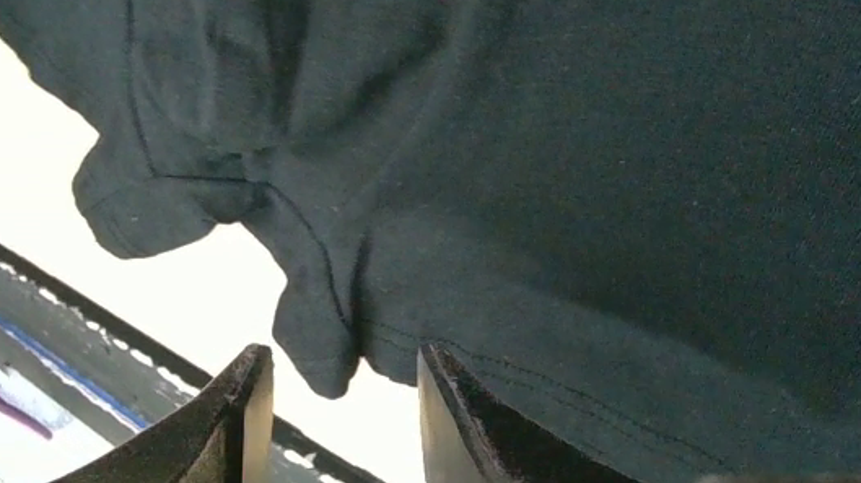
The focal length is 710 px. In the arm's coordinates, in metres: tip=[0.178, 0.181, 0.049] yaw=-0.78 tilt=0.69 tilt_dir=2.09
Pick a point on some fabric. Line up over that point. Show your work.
Fabric: pixel (601, 126)
Spot straight below the gripper: (436, 271)
Error right in the image: about 0.029 m
Error up in the image: about 0.049 m
Image right, in the arm's axes = (cos(yaw), sin(yaw)) = (cos(-0.78), sin(-0.78)) = (0.711, -0.703)
Image up, in the arm's axes = (-sin(yaw), cos(yaw)) = (0.703, 0.711)
Move = error right * image right + error up * image up = 0.029 * (0.711, -0.703) + 0.049 * (0.703, 0.711) = (0.055, 0.014) m
Goal = tip + move = (0.178, 0.181) + (0.055, 0.014) = (0.233, 0.195) m
Length of the move = sqrt(0.055^2 + 0.014^2) = 0.057 m
Already lined up (within 0.02 m)? 0.057 >= 0.02, so no
